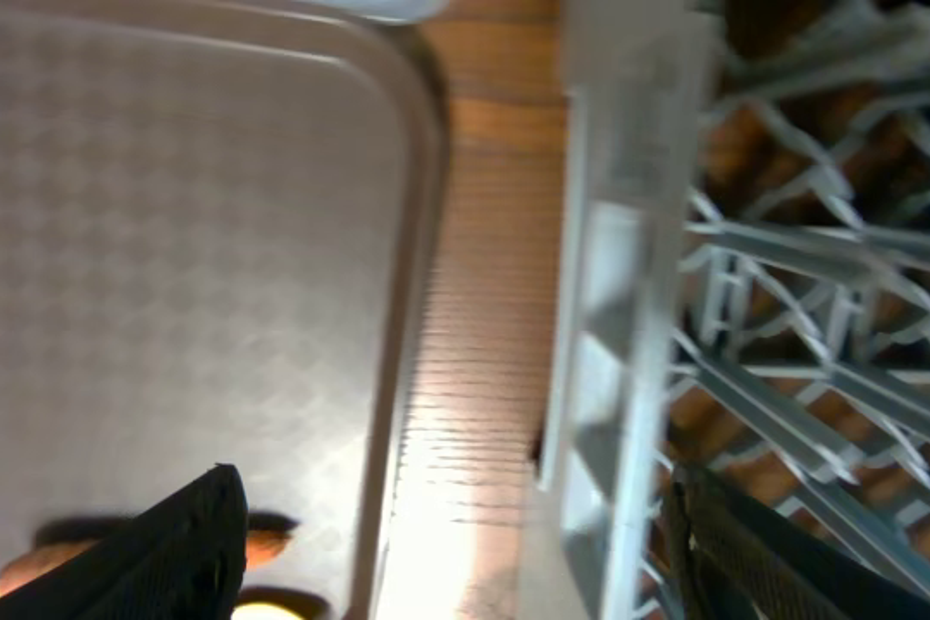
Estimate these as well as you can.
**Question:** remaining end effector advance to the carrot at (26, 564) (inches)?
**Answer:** 3.9 in.

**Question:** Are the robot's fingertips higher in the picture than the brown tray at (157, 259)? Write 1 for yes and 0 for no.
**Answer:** 0.

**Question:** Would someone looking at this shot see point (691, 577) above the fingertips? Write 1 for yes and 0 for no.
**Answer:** 0.

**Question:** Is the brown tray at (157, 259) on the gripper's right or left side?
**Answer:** Left.

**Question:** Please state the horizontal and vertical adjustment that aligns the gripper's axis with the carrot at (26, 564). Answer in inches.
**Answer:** 7.1 in to the left; 5.1 in down.

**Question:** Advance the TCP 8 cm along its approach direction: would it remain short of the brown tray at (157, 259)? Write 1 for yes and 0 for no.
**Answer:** 1

